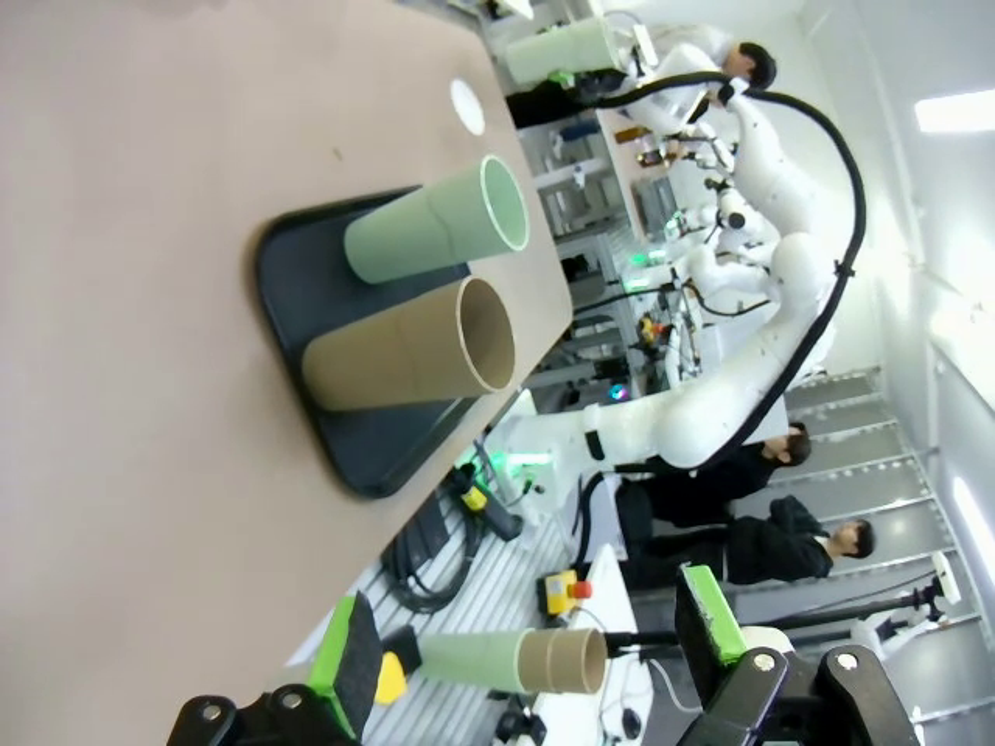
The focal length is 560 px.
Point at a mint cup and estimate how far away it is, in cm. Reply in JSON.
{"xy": [436, 233], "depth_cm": 44.3}
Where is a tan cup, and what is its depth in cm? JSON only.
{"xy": [408, 350], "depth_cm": 37.0}
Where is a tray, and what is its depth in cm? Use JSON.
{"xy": [303, 272], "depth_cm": 43.4}
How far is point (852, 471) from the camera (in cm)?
369.8
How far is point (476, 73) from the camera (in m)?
0.802
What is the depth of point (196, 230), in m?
0.341
